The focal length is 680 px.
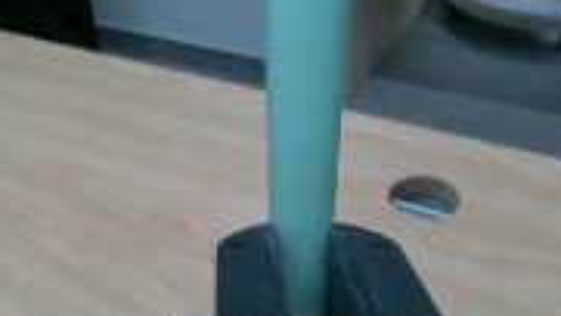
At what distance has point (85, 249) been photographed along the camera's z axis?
1.497 feet

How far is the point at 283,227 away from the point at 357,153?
44.1 centimetres

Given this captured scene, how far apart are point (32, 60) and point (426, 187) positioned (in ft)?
1.397

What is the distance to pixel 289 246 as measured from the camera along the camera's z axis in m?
0.098

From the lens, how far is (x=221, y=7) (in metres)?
1.772

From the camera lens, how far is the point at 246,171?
520 millimetres

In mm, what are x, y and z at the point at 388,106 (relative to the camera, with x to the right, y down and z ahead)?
(268, -123, 1734)

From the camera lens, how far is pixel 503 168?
51.2cm

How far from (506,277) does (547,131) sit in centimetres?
129.8

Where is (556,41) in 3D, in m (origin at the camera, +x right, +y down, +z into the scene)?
(0.760, -0.315, 1.957)

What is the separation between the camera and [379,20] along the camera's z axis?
181.6cm

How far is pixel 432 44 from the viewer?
6.541ft

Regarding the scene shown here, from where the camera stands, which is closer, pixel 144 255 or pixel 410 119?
pixel 144 255

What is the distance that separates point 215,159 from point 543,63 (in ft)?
5.112

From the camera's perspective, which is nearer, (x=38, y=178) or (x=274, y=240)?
(x=274, y=240)

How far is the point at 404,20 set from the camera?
201.1 centimetres

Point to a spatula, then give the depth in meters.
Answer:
[308,66], 0.086 meters
